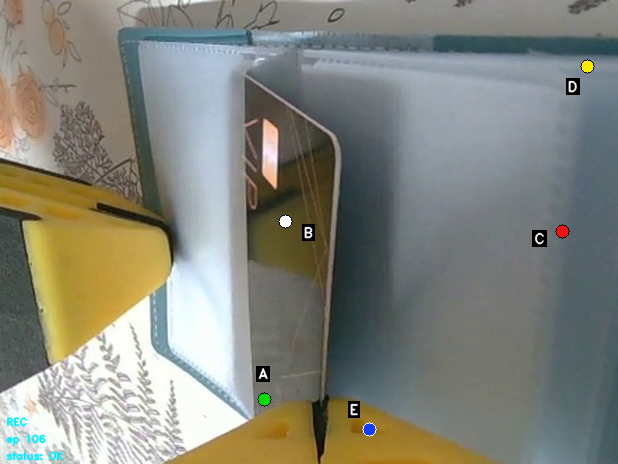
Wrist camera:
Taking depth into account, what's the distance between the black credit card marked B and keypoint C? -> 5.0 cm
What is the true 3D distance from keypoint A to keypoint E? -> 4.9 cm
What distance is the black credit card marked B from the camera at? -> 10.9 cm
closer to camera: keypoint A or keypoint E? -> Keypoint E
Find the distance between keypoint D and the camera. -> 7.7 cm
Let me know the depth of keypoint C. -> 8.4 cm
